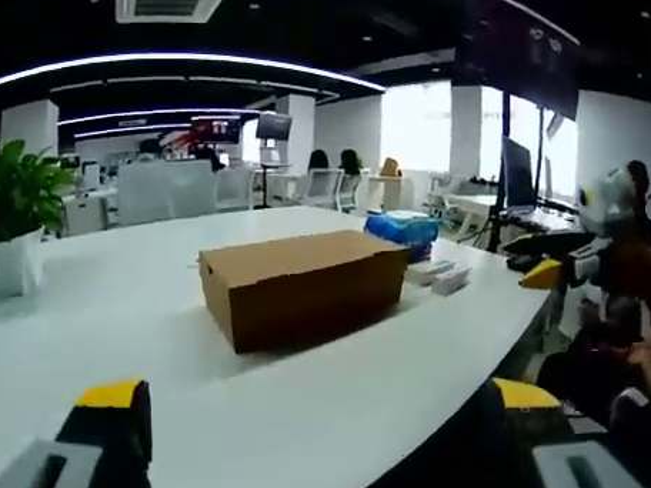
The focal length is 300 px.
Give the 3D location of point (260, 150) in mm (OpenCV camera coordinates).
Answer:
(-834, -1222, 3730)

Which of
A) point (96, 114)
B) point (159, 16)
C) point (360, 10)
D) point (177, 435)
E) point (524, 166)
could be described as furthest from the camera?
point (96, 114)

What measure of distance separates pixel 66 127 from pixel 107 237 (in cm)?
566.5

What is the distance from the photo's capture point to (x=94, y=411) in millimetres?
65

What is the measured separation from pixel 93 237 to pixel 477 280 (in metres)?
1.163

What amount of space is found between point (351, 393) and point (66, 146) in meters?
6.440

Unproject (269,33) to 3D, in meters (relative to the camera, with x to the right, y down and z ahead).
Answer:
(-0.706, -2.811, 3.244)

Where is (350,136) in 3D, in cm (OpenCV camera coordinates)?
(52.4, -220.0, 587.5)

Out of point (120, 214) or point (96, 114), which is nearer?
point (120, 214)

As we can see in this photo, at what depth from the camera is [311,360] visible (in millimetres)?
343

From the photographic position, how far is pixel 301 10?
2.710 m

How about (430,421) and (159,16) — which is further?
(159,16)

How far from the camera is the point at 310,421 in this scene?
24.7cm

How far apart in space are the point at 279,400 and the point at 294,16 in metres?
3.890

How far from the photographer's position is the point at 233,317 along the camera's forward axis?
33.5 centimetres

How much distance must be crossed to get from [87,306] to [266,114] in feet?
12.175

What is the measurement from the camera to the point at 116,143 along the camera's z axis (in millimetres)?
4557

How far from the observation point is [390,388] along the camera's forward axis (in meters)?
0.295

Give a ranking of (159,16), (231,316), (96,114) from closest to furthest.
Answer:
(231,316) < (159,16) < (96,114)

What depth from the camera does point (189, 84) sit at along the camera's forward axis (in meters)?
4.867

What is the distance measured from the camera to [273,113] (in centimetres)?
369.2

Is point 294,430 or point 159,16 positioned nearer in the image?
point 294,430

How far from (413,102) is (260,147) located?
9.857ft
